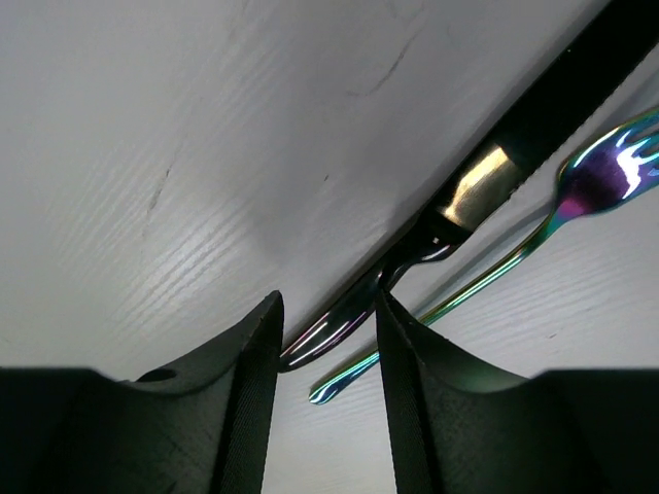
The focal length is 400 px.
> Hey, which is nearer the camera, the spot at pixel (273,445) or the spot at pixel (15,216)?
spot at pixel (15,216)
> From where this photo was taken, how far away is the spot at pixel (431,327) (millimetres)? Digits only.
167
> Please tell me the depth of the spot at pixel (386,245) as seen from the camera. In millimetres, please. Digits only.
145
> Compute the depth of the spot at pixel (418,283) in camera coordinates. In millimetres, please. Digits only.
153
